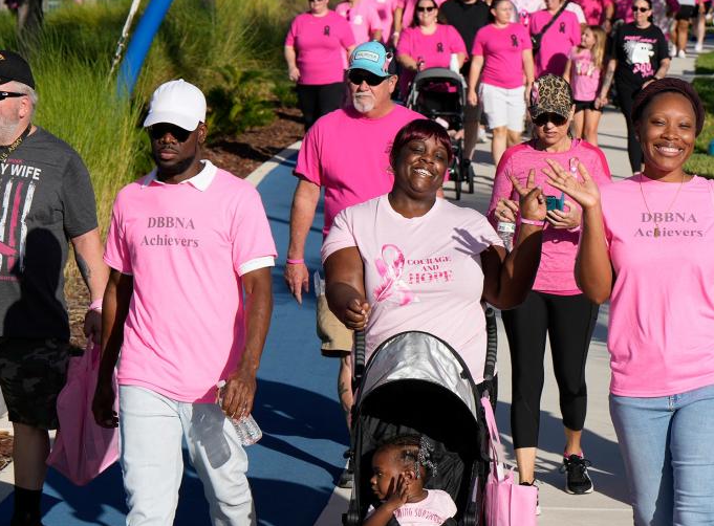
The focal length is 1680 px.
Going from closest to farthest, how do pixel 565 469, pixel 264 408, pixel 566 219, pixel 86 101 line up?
1. pixel 566 219
2. pixel 565 469
3. pixel 264 408
4. pixel 86 101

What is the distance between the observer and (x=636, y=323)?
17.9ft

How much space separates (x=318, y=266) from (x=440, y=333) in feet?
25.1

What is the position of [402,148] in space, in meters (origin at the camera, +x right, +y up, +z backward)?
(0.16, 0.40, -5.83)

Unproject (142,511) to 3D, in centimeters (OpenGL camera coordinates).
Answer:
(-74, -85, -573)

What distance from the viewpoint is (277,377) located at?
10.4m

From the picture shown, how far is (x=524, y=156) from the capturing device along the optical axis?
774 cm

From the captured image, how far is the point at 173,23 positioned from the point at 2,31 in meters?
4.80

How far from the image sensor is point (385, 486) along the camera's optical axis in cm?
556

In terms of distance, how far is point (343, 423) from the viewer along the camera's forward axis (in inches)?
368

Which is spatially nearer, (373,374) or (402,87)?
(373,374)

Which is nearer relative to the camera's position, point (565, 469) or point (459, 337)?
point (459, 337)

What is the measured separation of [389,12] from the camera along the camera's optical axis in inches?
815

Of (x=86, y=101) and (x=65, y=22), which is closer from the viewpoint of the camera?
(x=86, y=101)

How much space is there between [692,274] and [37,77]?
32.5 feet

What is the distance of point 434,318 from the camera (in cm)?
574

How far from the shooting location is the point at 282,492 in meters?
8.00

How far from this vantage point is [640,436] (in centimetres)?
550

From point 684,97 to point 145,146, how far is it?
32.2 ft

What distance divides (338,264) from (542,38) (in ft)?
35.6

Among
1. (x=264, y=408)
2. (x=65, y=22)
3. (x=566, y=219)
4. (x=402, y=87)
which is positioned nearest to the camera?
(x=566, y=219)

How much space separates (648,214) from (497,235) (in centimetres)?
63

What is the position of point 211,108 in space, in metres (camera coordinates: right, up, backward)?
(-1.84, 1.95, -21.18)
